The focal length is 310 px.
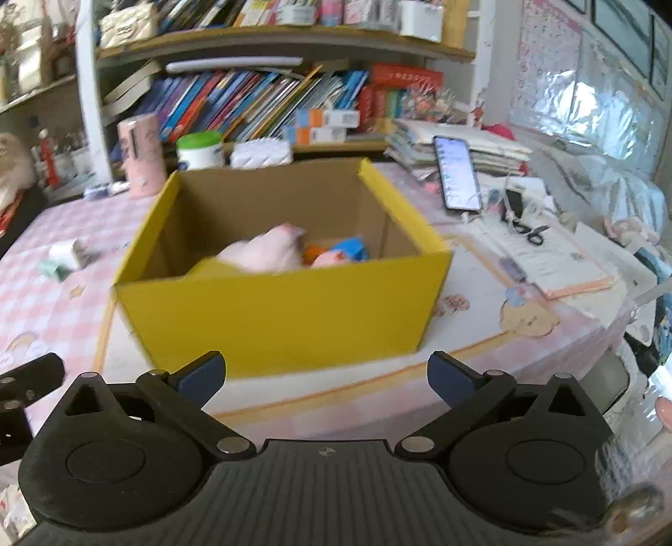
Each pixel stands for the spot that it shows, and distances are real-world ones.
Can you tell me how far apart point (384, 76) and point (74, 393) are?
0.91 m

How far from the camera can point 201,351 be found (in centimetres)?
23.6

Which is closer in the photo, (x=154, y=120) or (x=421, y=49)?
(x=154, y=120)

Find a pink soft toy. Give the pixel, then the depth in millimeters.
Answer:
(265,252), 293 millimeters

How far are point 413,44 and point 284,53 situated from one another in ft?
1.09

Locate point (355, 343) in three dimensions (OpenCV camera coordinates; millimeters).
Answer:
(27, 55, 266)

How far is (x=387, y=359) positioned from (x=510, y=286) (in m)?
0.23

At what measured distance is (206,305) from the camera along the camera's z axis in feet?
0.67

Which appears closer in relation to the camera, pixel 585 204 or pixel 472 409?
pixel 472 409

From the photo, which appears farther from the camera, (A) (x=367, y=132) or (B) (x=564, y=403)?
(A) (x=367, y=132)

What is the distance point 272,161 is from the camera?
62.1cm

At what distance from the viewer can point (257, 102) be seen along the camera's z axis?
674 mm

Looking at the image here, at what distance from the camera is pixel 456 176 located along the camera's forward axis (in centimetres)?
52.9

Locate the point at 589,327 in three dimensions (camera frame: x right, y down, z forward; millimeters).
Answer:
(384, 70, 329)

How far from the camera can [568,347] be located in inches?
12.29

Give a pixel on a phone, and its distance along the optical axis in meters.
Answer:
[458,172], 0.530 meters

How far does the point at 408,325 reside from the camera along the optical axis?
0.27m

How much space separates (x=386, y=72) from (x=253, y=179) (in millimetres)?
612

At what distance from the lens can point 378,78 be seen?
0.71 m
